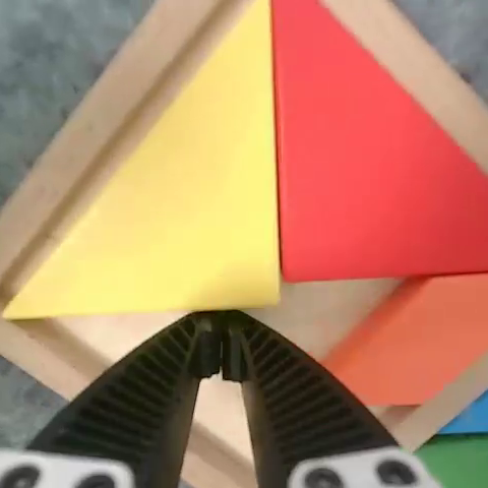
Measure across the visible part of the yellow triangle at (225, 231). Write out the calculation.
Actual size ≈ 4.3 cm
Edges: (132, 155), (278, 274)
Apparent size = √((278 − 132)² + (274 − 155)²) = 188 px
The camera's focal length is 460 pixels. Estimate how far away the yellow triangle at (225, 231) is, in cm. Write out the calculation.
Distance from the camera = focal length × actual size / apparent size = 460 × 4.3 / 188 = 10.5 cm
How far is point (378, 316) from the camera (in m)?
0.117
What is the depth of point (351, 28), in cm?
9.4
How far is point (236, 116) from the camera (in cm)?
9.9
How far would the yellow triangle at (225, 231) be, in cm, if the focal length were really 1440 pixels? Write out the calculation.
Distance from the camera = focal length × actual size / apparent size = 1440 × 4.3 / 188 = 32.9 cm
